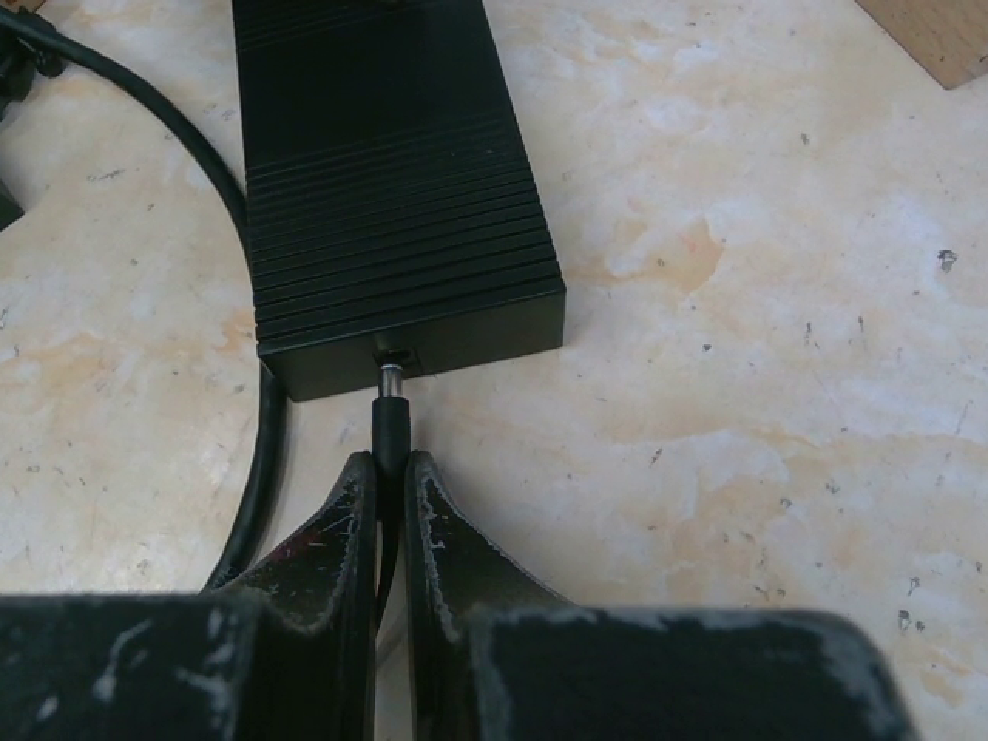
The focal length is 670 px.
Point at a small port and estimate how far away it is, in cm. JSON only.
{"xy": [394, 362], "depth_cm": 15.1}
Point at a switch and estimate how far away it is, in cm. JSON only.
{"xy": [386, 170], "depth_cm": 15.4}
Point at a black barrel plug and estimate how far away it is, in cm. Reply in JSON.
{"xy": [391, 420], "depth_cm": 14.4}
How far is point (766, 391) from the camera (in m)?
0.149
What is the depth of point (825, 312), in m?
0.153
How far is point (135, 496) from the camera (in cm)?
16.1
